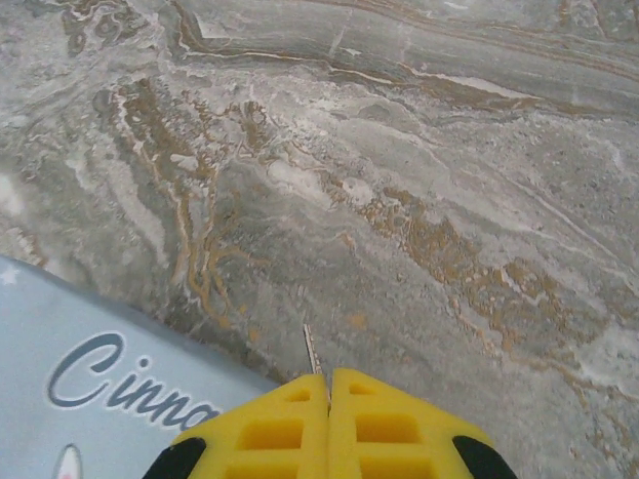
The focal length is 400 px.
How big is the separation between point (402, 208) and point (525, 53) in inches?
4.80

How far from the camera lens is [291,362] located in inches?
7.09

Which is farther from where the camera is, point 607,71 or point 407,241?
point 607,71

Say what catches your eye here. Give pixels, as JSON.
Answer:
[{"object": "key", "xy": [312, 353]}]

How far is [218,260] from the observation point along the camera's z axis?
7.75 inches

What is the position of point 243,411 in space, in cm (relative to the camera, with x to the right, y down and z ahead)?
(-1.4, 3.2, 7.3)

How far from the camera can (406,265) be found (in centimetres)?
19.2

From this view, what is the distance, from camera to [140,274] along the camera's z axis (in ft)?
0.644

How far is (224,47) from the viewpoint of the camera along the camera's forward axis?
0.780 ft

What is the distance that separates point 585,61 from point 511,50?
0.041 metres

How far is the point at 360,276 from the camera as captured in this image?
7.52 inches

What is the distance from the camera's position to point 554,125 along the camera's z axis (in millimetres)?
212

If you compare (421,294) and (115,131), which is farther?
(115,131)

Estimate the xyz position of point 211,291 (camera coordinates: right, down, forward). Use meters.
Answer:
(-0.052, 0.025, 0.192)

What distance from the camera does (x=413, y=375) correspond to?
0.578ft

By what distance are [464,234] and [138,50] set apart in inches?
8.47

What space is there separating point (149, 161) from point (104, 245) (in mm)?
50
